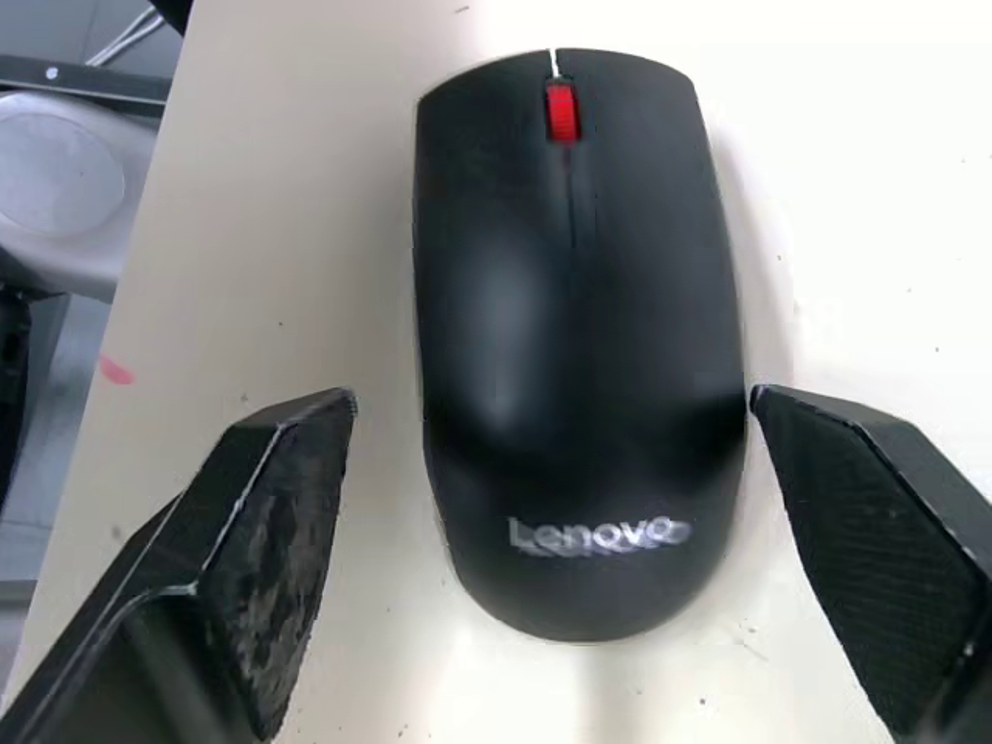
Quick check: width of the mouse cover in centimetres? A rough figure will do.
Answer:
6 cm
Looking at this picture, how long is the mouse cover in centimetres? A rough figure will do.
Answer:
11 cm
please estimate depth for the mouse cover
(in centimetres) A rough figure will do.
Answer:
10 cm
